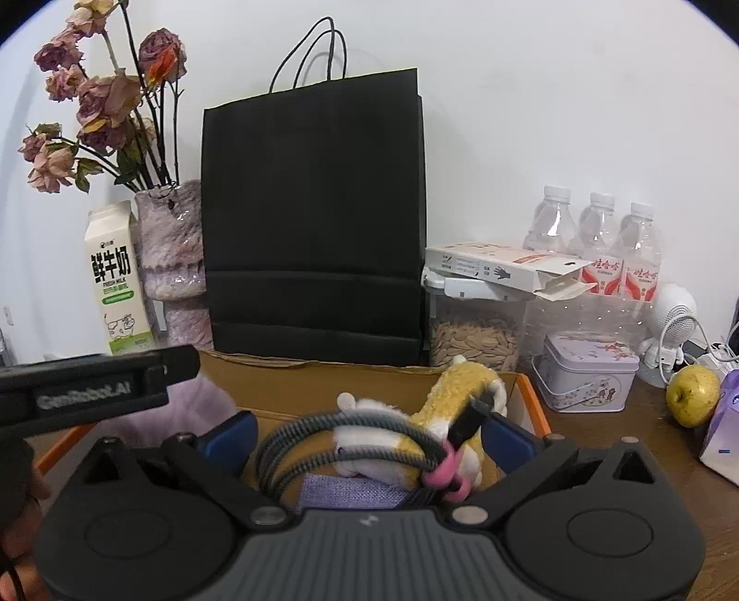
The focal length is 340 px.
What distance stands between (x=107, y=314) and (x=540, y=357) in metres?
0.561

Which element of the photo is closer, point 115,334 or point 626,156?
point 626,156

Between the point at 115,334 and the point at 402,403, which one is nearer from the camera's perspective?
the point at 402,403

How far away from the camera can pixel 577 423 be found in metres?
0.297

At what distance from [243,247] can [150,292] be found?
0.159 metres

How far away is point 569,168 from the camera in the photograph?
0.335 metres

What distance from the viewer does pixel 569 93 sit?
293 millimetres

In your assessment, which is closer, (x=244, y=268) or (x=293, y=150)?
(x=293, y=150)

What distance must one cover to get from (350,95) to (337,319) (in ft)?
0.748

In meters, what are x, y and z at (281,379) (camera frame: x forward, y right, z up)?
(0.301, -0.081, -0.042)

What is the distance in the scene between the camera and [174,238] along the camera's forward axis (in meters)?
0.356

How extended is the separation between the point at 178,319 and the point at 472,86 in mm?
481

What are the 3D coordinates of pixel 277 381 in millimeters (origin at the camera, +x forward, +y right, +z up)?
(304, -85, -44)

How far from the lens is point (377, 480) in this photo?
236 mm

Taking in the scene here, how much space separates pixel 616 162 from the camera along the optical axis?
0.312 metres

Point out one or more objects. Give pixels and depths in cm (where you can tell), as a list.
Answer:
- apple [693,395]
- seed jar [475,342]: 34.6 cm
- milk carton [115,282]: 36.2 cm
- black paper bag [314,222]: 32.4 cm
- open cardboard box [369,375]: 28.2 cm
- tin [587,375]: 29.4 cm

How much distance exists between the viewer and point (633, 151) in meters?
0.297

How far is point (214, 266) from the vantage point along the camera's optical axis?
0.370 metres
